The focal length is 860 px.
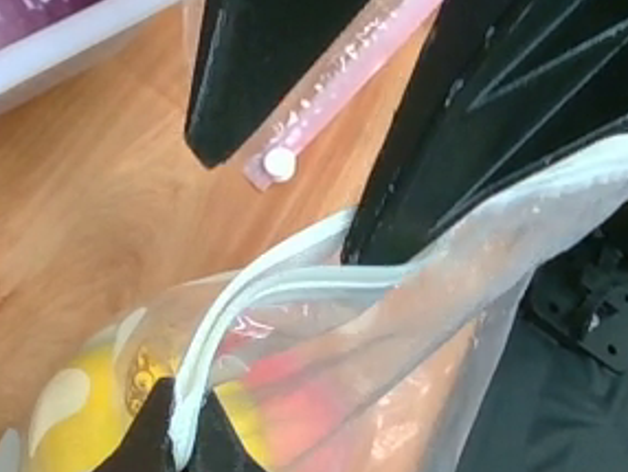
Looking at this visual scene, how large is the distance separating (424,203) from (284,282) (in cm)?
2.8

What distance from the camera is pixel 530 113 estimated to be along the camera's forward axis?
0.150 m

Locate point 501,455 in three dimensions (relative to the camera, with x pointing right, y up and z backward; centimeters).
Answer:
(9.1, -10.8, -43.2)

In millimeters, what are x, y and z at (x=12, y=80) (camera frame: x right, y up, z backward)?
(-101, 52, -280)

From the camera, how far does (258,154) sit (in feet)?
1.455

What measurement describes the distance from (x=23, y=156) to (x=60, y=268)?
0.059 meters

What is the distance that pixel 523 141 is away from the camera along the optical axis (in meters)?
0.156

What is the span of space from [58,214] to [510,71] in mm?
283

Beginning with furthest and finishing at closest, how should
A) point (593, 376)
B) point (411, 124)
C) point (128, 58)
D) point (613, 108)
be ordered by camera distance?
point (593, 376) → point (128, 58) → point (613, 108) → point (411, 124)

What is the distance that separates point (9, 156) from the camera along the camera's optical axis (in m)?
0.383

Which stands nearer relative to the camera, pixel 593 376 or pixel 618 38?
pixel 618 38

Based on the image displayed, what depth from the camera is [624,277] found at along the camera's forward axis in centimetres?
51.8

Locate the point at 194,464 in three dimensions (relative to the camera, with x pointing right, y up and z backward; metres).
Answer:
(-0.015, -0.029, -0.107)

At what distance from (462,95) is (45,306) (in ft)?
0.876

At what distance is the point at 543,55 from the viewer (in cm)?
14.1

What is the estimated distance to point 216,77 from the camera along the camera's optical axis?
0.561 feet

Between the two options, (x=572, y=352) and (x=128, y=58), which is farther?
(x=572, y=352)

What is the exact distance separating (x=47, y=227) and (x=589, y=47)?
11.14 inches

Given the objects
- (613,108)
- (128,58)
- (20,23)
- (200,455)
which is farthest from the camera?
(128,58)

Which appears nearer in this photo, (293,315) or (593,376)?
(293,315)

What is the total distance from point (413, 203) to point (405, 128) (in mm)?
13

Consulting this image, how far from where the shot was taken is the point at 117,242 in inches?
15.32

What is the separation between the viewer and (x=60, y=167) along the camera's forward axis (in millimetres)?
393
